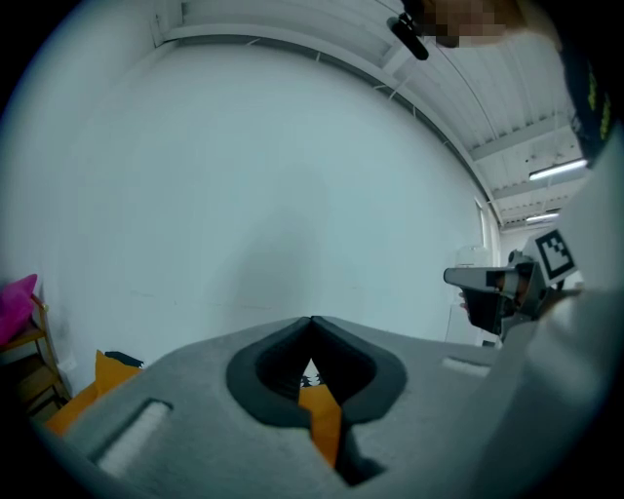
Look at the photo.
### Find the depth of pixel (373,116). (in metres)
Approx. 0.778 m.

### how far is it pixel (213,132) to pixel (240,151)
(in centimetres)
Approx. 16.6 cm.

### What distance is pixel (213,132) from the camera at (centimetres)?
Approx. 44.0 cm.

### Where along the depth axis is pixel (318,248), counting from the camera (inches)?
Approx. 21.7 in.

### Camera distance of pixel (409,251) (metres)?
Approx. 0.732 m.

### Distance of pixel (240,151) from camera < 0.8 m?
Yes.

